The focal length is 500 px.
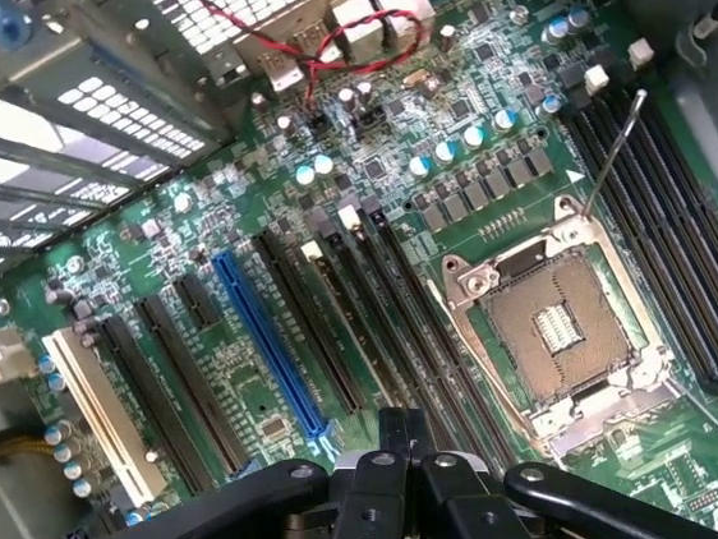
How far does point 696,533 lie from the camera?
0.263ft

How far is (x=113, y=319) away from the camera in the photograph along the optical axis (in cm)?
22.6

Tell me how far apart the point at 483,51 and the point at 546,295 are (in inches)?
4.36

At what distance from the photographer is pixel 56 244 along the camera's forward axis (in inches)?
9.24

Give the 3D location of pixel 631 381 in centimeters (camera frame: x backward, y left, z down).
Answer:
(-21.7, -12.0, 4.9)

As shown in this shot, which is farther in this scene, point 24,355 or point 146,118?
point 24,355

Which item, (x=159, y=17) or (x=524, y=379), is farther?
(x=524, y=379)

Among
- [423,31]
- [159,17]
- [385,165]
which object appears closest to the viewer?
[159,17]

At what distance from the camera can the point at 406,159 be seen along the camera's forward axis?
0.737 ft

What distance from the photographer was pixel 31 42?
117 mm

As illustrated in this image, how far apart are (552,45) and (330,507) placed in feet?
0.688

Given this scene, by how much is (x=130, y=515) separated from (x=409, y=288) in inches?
6.49

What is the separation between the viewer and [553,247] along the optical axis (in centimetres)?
22.1

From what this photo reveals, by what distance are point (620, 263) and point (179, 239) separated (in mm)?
198

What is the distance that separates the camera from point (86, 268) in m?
0.233

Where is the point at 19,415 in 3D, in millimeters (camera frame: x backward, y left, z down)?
(-231, 158, 68)

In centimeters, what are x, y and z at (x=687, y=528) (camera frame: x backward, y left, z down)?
(-8.2, -5.5, 4.3)

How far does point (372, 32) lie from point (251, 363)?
15.0 centimetres

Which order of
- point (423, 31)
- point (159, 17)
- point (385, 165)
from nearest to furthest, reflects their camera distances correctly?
point (159, 17) < point (423, 31) < point (385, 165)

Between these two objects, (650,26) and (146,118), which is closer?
(146,118)

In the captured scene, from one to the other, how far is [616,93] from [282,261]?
6.22 inches

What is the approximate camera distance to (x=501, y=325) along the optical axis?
0.727ft

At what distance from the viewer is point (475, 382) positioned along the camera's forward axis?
0.224m
